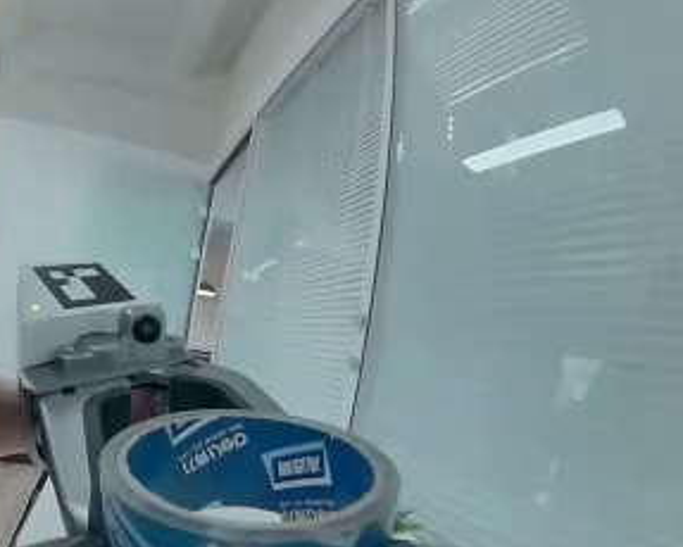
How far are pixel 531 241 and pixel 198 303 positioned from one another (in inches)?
91.30

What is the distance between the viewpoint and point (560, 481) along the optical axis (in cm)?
41.5

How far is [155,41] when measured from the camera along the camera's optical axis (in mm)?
2717

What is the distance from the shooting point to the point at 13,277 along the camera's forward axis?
1.922 m

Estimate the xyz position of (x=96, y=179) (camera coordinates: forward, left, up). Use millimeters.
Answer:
(2378, 1798, 821)

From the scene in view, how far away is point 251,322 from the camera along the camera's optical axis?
4.539 feet

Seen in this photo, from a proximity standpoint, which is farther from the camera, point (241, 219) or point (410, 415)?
point (241, 219)

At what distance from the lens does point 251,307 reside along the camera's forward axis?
1.421 meters

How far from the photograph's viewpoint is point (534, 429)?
0.473 m

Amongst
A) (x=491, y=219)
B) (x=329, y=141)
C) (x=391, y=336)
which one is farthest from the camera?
(x=329, y=141)

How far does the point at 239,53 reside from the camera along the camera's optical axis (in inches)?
112.98

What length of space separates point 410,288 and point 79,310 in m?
0.650

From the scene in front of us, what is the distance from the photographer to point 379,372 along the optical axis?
74.5 cm

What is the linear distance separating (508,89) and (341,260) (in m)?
0.538

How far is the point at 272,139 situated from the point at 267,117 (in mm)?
233

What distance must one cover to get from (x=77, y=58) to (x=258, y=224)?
8.709 feet

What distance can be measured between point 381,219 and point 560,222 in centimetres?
41.3

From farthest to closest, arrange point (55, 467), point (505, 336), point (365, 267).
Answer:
point (365, 267)
point (505, 336)
point (55, 467)

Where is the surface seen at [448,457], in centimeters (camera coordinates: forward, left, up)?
(55.7, -19.3, -29.6)

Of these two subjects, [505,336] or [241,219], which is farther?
[241,219]

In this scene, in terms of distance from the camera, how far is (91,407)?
134 millimetres

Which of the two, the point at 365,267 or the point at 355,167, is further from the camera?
the point at 355,167

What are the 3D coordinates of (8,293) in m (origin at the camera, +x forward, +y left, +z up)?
(1.882, 2.327, -0.003)
